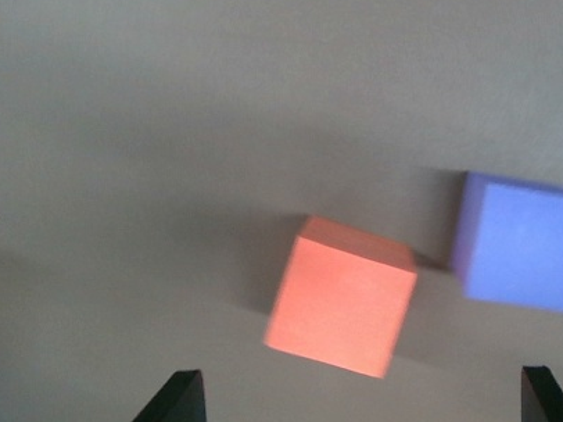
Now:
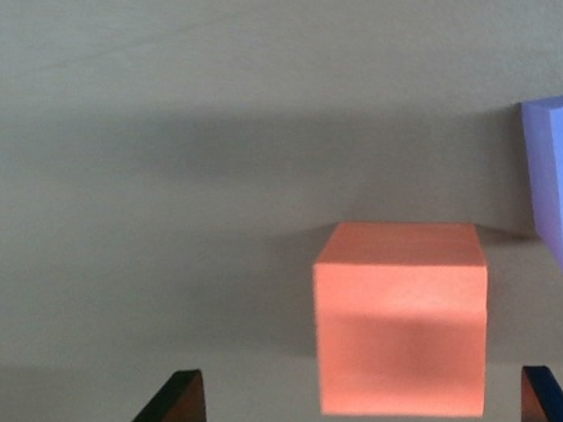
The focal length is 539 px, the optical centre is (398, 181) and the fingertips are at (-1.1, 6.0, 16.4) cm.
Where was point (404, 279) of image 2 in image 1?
[356, 266]
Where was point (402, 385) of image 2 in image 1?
[331, 340]
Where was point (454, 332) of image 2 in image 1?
[380, 313]
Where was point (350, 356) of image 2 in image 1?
[299, 309]
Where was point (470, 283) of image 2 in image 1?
[401, 282]
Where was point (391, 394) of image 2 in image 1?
[321, 345]
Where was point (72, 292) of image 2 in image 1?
[75, 201]
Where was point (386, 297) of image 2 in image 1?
[340, 275]
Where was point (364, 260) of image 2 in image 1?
[331, 244]
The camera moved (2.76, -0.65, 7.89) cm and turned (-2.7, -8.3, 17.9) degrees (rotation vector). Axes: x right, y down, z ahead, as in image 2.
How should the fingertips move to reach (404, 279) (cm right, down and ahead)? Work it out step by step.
Same point in image 1: (356, 266)
Lens distortion: small
With the camera's turn undone = (356, 266) rotated by (2.7, 8.3, -17.9) degrees = (457, 237)
Disparity in x = 457 - 404 = 53 px
Pixels from centre = 457 - 398 = 59 px
Depth = (focal length * move right - pixels from centre * move ahead) / disparity = (539 * 2.76 - 59 * 7.89) / 53 = (1487.64 - 465.51) / 53 = 1022.13 / 53 = 19.3 cm
Right of the camera = (x - centre x) * depth / focal length = (404 - 398) * 19.3 / 539 = 0.2 cm
Down from the camera = (y - centre y) * depth / focal length = (279 - 181) * 19.3 / 539 = 3.5 cm
From the fingertips = (right, down, depth) - fingertips = (0.2, 3.5, 19.3) - (-1.1, 6.0, 16.4) = (1.3, -2.5, 2.9) cm
Between the fingers? no
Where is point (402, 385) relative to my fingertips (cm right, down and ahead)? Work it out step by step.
Same point in image 1: (331, 340)
Lens distortion: small
With the camera's turn undone = (331, 340) rotated by (2.7, 8.3, -17.9) degrees = (456, 314)
Disparity in y = 314 - 385 = -71 px
Pixels from centre = 314 - 181 = 133 px
Depth = (focal length * move down - pixels from centre * move ahead) / disparity = (539 * (-0.65) - 133 * 7.89) / (-71) = (-350.35 - 1049.37) / (-71) = -1399.72 / (-71) = 19.7 cm
Right of the camera = (x - centre x) * depth / focal length = (402 - 398) * 19.7 / 539 = 0.1 cm
Down from the camera = (y - centre y) * depth / focal length = (385 - 181) * 19.7 / 539 = 7.5 cm
From the fingertips = (right, down, depth) - fingertips = (0.1, 7.5, 19.7) - (-1.1, 6.0, 16.4) = (1.2, 1.5, 3.3) cm
Between the fingers? no
